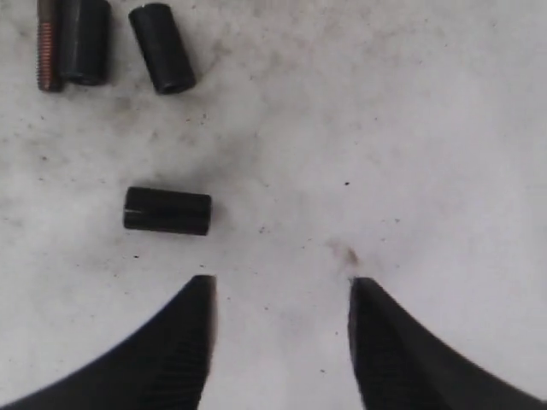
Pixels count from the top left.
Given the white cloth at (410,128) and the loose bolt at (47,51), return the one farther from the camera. The white cloth.
